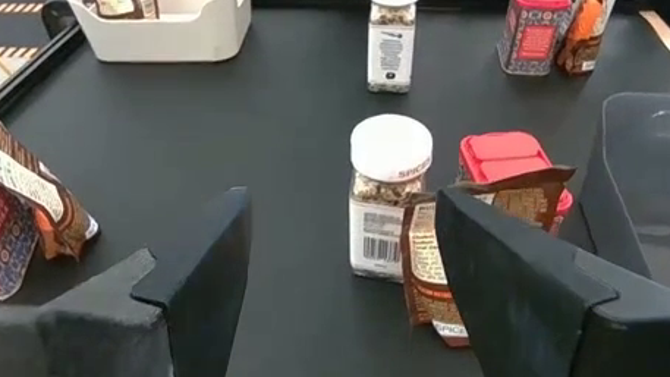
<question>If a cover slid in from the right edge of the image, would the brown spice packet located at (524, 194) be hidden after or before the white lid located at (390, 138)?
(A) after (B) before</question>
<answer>(B) before</answer>
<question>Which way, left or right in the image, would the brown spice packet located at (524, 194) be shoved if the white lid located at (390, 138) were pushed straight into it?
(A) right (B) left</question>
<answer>(A) right</answer>
